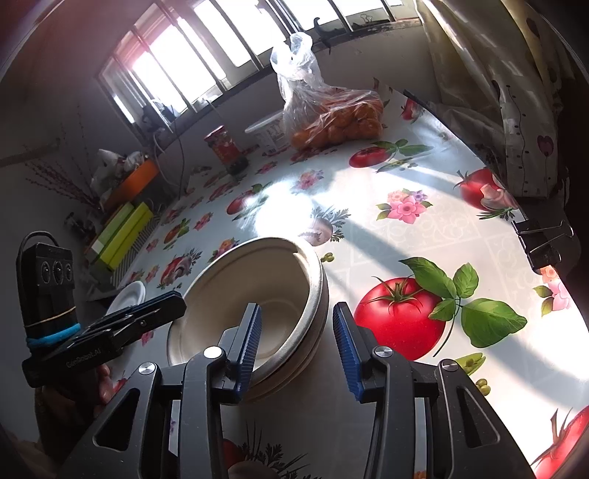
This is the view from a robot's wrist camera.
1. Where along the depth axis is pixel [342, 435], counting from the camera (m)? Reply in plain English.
Pixel [342, 435] has a depth from the camera of 0.106 metres.
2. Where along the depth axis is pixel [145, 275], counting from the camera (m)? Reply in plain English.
Pixel [145, 275] has a depth from the camera of 0.457 metres.
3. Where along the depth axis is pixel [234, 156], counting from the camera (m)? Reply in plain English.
Pixel [234, 156] has a depth from the camera of 0.555 metres.
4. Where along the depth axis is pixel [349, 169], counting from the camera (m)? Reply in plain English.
Pixel [349, 169] has a depth from the camera of 0.313 metres.
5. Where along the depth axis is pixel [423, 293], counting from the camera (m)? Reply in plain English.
Pixel [423, 293] has a depth from the camera of 0.145 metres.
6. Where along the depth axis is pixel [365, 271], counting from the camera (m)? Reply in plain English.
Pixel [365, 271] has a depth from the camera of 0.186 metres.
